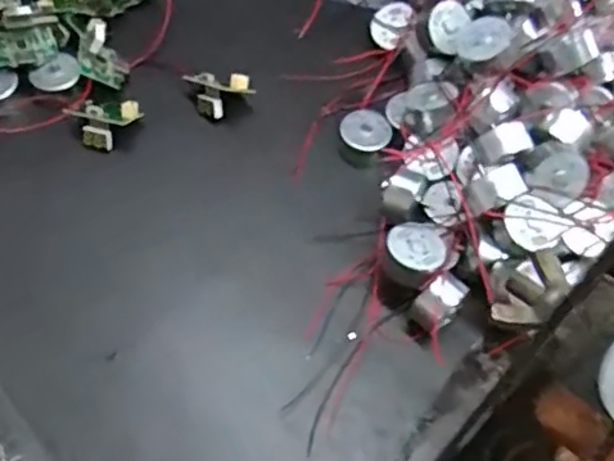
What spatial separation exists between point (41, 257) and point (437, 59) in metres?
0.198

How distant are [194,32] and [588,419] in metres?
0.296

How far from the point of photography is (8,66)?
13.24 inches

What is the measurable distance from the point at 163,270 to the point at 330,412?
0.093 meters

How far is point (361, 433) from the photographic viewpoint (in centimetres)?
27.1

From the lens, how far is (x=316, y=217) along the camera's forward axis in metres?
0.318

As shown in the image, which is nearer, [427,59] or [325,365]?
[325,365]

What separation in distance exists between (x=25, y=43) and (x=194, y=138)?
91mm

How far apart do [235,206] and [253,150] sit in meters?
0.031

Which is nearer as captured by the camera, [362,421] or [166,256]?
[362,421]

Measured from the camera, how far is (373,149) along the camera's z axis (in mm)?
329

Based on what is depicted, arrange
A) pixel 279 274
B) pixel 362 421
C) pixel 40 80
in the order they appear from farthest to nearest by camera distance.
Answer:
1. pixel 40 80
2. pixel 279 274
3. pixel 362 421

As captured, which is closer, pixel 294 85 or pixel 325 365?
pixel 325 365

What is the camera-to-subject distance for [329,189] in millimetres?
325

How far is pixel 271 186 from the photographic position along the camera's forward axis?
1.069ft

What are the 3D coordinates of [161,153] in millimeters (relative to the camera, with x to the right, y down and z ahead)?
(-68, -36, 336)

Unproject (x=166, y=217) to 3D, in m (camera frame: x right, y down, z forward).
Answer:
(-0.062, -0.006, 0.316)

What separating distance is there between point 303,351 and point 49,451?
0.336 feet

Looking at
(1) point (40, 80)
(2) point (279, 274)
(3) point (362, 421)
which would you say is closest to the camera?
(3) point (362, 421)

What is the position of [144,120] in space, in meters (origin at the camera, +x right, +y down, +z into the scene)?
(-0.077, -0.053, 0.343)

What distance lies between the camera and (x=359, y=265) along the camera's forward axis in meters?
0.307

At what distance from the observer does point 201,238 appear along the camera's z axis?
31.3cm

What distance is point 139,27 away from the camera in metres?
0.374
